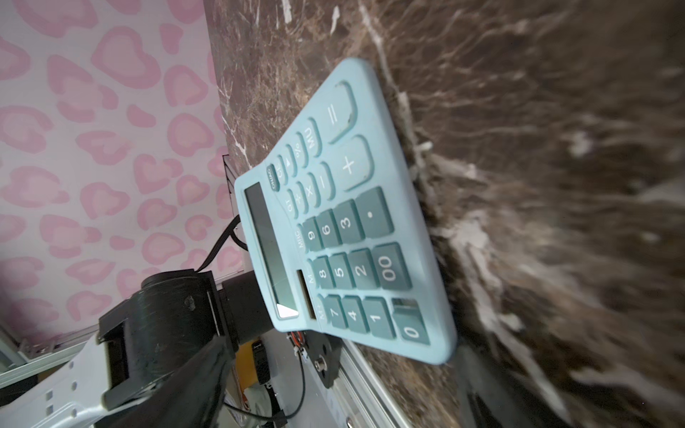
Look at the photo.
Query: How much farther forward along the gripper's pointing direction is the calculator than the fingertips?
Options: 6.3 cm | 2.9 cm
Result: 2.9 cm
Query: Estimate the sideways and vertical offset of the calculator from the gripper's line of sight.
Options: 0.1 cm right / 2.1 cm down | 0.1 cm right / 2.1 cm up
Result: 0.1 cm right / 2.1 cm up
